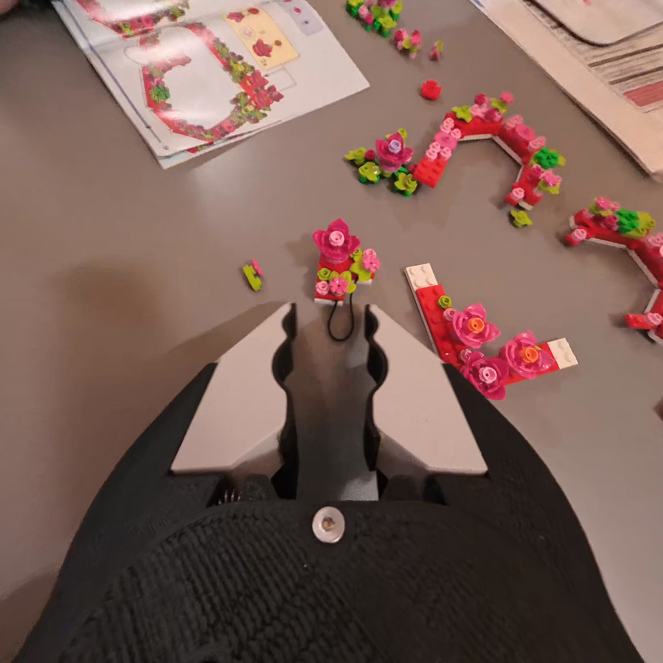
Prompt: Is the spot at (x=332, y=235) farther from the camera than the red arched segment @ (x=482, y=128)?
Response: No.

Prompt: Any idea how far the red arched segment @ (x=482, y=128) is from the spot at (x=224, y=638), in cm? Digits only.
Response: 28.2

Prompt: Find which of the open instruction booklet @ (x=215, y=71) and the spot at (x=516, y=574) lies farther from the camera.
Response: open instruction booklet @ (x=215, y=71)

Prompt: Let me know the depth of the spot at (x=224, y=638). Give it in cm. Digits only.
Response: 3.8

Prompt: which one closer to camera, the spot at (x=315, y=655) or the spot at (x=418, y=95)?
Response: spot at (x=315, y=655)

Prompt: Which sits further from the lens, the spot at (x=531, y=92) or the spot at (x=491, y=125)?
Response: spot at (x=531, y=92)

